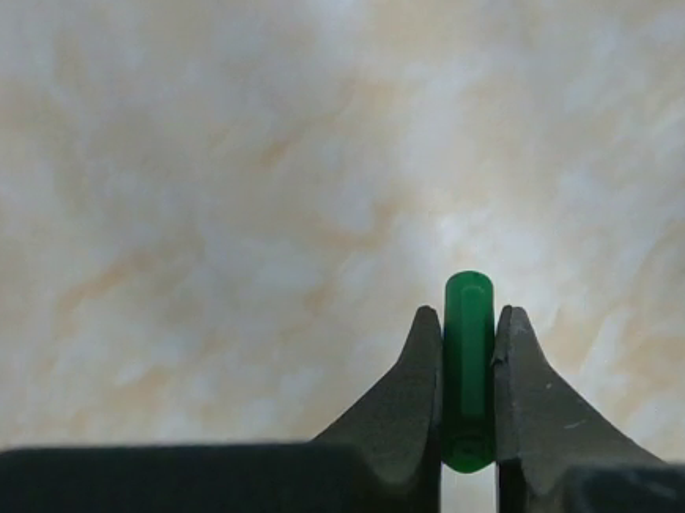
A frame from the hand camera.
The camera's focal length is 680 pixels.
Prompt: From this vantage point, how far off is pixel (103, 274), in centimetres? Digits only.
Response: 34.3

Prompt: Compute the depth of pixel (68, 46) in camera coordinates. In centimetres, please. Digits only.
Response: 33.2

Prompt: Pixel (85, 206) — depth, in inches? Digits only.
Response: 13.4

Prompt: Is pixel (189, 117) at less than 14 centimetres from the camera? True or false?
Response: False.

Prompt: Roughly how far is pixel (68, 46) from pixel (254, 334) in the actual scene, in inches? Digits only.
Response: 6.1

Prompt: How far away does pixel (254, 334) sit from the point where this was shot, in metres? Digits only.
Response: 0.341

